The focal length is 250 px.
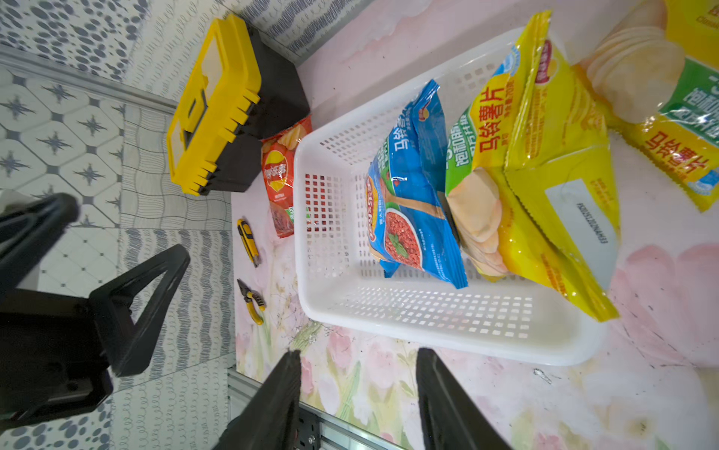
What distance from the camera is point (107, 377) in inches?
6.59

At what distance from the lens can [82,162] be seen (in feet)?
1.943

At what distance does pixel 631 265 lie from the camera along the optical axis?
0.242m

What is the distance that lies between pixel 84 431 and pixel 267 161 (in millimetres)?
669

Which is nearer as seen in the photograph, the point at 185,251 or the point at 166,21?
the point at 185,251

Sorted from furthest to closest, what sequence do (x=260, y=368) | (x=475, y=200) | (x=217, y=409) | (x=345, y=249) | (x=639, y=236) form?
(x=217, y=409), (x=260, y=368), (x=345, y=249), (x=639, y=236), (x=475, y=200)

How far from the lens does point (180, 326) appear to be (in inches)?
27.13

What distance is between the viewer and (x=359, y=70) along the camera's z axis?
0.475 metres

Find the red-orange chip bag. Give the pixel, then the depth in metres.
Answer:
(282, 179), 0.480 metres

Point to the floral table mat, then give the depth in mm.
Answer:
(505, 389), 304 mm

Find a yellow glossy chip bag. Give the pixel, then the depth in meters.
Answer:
(545, 187), 0.161 meters

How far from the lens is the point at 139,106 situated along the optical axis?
0.692 meters

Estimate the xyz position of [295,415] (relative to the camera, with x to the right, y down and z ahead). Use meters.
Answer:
(-0.021, 0.062, 0.086)

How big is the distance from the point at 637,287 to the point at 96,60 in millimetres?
1001

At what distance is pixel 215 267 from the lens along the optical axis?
77.9cm

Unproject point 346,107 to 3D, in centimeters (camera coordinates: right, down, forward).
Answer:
(-1.9, -20.5, 49.0)

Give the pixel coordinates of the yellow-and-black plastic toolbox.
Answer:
(218, 109)

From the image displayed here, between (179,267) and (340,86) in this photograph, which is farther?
(340,86)

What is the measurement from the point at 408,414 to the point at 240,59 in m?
0.609

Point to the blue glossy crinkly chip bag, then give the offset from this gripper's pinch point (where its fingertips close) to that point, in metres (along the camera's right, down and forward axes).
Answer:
(412, 202), offset (0.046, -0.064, 0.113)

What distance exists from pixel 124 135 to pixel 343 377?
78.0cm

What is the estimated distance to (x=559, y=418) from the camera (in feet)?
0.889

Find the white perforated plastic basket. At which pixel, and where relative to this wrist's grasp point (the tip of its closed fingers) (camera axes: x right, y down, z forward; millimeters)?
(428, 312), offset (85, 51, 202)
